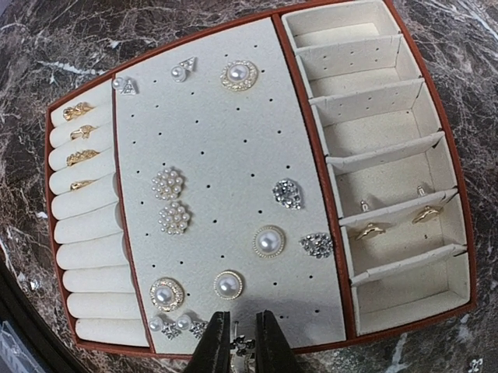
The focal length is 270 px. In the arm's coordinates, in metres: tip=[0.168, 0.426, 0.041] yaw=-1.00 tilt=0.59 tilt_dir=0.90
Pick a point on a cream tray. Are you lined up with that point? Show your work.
Cream tray: pixel (313, 201)
Going straight down, the gripper lands at: (255, 300)
Error right in the picture ≈ 0.027 m
Error up in the picture ≈ 0.047 m
Picture right, in the arm's axes = (cos(yaw), sin(yaw)) = (cos(-1.00), sin(-1.00)) = (0.540, -0.841)
Picture up, in the arm's axes = (-sin(yaw), cos(yaw)) = (0.841, 0.540)
Move = error right * picture right + error up * picture up = 0.027 * (0.540, -0.841) + 0.047 * (0.841, 0.540) = (0.054, 0.003) m
Goal = tip + move = (0.168, 0.426) + (0.054, 0.003) = (0.222, 0.429) m
Length of the move = sqrt(0.054^2 + 0.003^2) = 0.054 m
Lined up (within 0.02 m)? 0.054 >= 0.02, so no
